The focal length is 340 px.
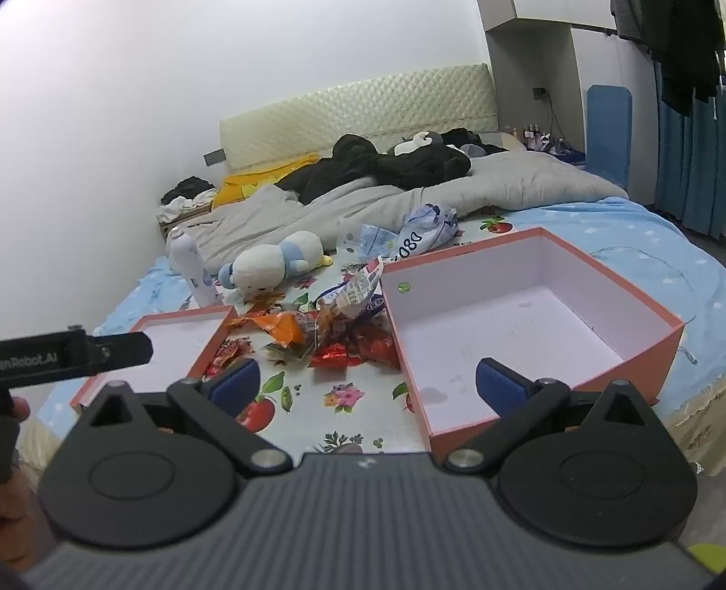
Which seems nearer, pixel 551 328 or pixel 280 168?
pixel 551 328

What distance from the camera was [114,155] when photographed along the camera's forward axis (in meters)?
1.448

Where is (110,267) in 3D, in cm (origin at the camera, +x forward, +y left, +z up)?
(141.3, 138.7, 7.4)

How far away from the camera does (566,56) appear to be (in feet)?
4.589

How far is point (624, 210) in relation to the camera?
74.2 centimetres

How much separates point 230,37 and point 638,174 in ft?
9.666

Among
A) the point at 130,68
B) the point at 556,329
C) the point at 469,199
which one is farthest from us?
the point at 130,68

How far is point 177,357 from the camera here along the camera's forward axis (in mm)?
615

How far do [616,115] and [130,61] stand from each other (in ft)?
9.804

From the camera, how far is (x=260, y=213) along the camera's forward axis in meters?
1.196

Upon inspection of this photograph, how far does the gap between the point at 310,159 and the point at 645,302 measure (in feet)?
6.504

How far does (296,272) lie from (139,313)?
547 millimetres

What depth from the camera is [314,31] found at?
1732mm

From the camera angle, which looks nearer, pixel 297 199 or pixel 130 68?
pixel 297 199

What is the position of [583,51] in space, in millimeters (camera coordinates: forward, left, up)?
(1289, -1231, 1323)

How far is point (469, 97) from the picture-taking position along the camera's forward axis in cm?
185.2

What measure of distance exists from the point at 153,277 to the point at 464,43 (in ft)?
7.294

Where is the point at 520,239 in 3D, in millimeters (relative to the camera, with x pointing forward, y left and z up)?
(539, -262, 73)

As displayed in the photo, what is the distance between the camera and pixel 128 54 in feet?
4.698

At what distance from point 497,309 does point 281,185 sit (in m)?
1.164

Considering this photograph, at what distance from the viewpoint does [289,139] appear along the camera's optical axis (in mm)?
2000

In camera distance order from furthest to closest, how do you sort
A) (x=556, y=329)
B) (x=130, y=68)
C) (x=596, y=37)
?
(x=130, y=68), (x=596, y=37), (x=556, y=329)
